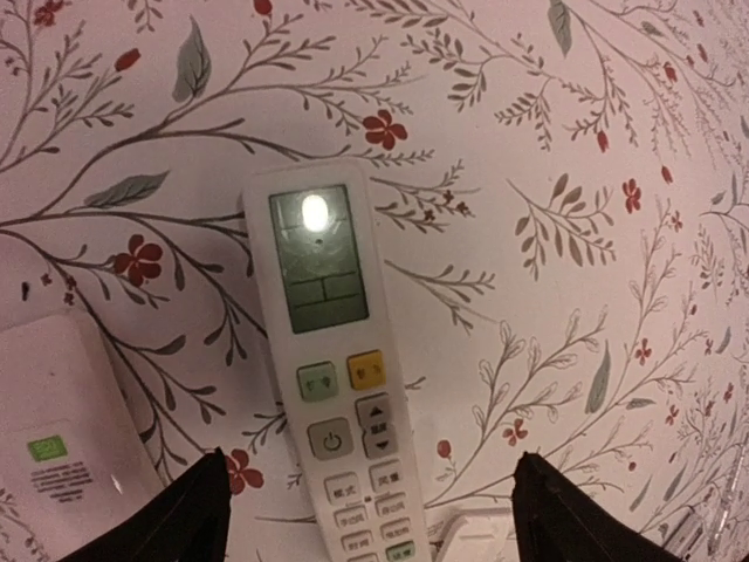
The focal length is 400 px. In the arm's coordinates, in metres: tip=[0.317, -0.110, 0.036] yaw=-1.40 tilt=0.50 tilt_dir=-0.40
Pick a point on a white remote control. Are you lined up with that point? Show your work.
White remote control: pixel (318, 275)
Where the gripper would land: (357, 452)
Error right in the picture ≈ -0.010 m
Error up in the picture ≈ 0.053 m
Picture right, in the arm's axes = (cos(yaw), sin(yaw)) = (cos(-1.40), sin(-1.40)) = (0.170, -0.985)
Picture up, in the arm's axes = (-sin(yaw), cos(yaw)) = (0.985, 0.170)
Move = error right × picture right + error up × picture up = -0.010 × (0.170, -0.985) + 0.053 × (0.985, 0.170) = (0.051, 0.019) m
Target = tip + move = (0.317, -0.110) + (0.051, 0.019) = (0.368, -0.091) m
Distance to move = √(0.051² + 0.019²) = 0.054 m
Lined up (within 0.02 m)? 0.054 ≥ 0.02, so no
